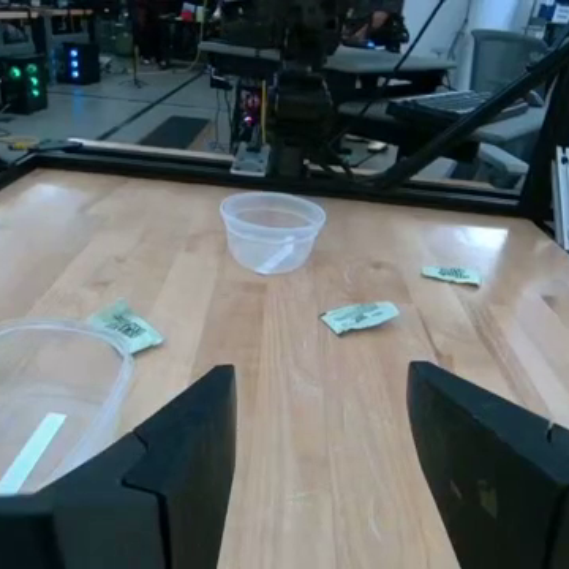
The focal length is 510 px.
Looking at the picture, what's the actual width of the round container at 278,244?
=> 89 mm
For this image, determine the depth of the pale green packet at 356,316.
=> 451 mm
From the camera, how far is the round container at 278,244?
=> 501 mm
